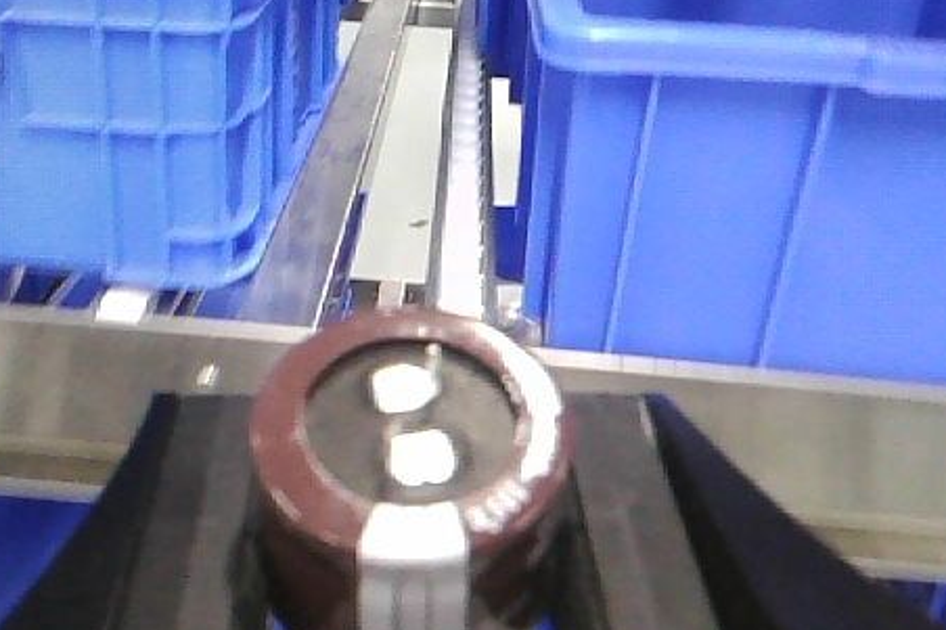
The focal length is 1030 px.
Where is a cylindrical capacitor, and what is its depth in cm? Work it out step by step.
Location: (409, 442)
Opposite edges: (264, 516), (557, 516)
Size in pixels = 557 − 264 = 293 px
Real size ≈ 2.5 cm
Distance = focal length × real size / size in pixels = 1030 × 2.5 / 293 = 8.8 cm
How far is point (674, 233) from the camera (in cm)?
42.3
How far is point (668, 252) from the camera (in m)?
0.43
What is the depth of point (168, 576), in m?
0.08
